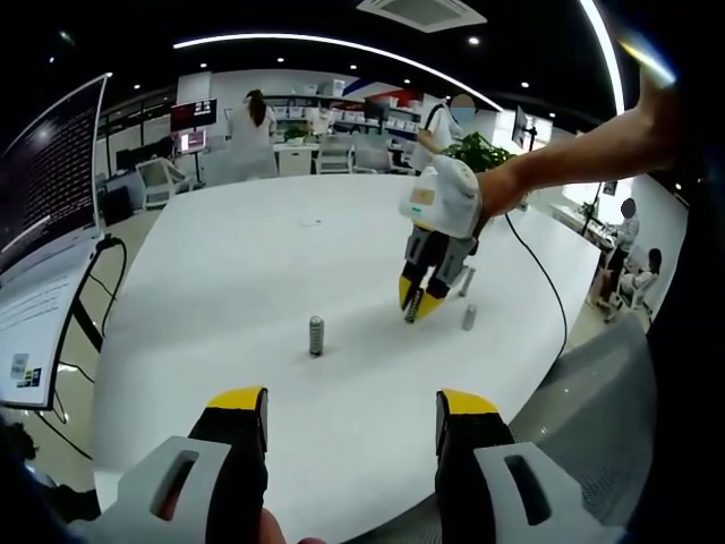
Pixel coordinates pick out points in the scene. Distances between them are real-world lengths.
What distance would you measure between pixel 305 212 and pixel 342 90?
581.0 cm

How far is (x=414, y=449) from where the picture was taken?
0.193 meters

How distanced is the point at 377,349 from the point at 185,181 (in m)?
2.831

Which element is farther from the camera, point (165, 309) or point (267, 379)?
point (165, 309)

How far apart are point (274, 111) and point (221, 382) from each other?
574.2cm

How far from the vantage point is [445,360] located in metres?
0.289

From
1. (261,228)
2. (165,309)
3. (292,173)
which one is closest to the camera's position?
(165,309)

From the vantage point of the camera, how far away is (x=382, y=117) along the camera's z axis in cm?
354.3

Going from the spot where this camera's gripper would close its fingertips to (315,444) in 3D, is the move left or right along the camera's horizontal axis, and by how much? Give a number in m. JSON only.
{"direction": "left", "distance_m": 0.043}

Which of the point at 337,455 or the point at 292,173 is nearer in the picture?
the point at 337,455

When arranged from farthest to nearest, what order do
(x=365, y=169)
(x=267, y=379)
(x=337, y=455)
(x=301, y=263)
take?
(x=365, y=169) > (x=301, y=263) > (x=267, y=379) > (x=337, y=455)

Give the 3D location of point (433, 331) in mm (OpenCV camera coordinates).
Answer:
(111, 71, 331)

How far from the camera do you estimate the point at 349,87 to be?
4452mm

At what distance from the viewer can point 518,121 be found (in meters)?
1.336

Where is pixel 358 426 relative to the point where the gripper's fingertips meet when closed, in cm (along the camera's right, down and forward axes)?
(-0.2, 8.7, 9.6)

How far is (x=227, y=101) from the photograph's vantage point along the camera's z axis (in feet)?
11.437

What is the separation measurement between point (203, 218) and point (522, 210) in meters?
1.667

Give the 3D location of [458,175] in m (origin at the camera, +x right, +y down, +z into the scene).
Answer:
(0.089, -0.095, 0.183)

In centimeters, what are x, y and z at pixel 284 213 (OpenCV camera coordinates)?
(-20.5, -19.6, 64.1)

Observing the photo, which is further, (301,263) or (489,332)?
(301,263)

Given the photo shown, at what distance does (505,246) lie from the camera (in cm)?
64.7

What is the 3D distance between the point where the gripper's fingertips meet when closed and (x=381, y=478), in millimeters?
135

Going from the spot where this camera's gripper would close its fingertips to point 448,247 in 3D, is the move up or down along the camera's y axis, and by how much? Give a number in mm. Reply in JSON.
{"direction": "up", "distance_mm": 99}

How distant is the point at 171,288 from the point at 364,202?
0.642 metres

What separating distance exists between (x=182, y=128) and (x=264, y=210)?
296.5 cm

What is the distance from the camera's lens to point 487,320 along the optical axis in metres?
0.361

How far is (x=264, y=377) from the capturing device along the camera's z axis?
0.800ft
